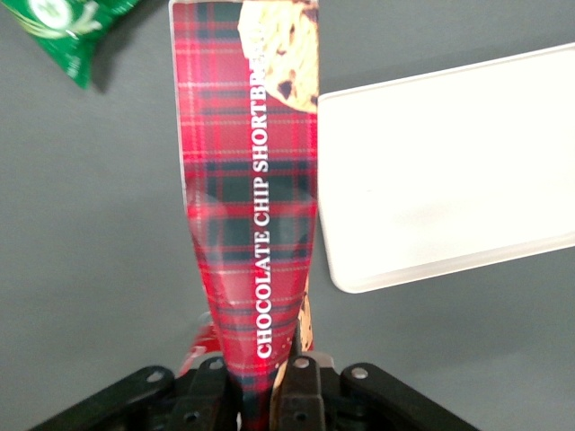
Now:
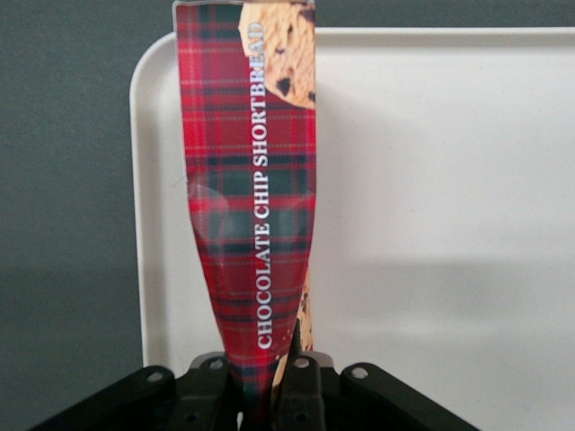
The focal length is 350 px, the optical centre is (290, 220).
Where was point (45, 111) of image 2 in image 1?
hidden
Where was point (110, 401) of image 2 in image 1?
on the gripper
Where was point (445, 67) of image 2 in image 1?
[434, 84]
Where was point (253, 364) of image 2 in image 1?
moved
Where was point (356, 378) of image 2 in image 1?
on the gripper
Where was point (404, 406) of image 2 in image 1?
on the gripper
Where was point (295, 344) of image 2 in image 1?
on the gripper
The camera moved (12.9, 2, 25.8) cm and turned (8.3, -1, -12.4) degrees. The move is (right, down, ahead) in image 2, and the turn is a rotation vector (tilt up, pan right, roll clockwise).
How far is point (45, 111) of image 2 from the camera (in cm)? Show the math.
In image 1: hidden, so can't triangulate
Depth ≈ 19.0 cm
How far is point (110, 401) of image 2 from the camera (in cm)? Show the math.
In image 1: it moves with the camera, so can't triangulate
Depth ≈ 9.7 cm
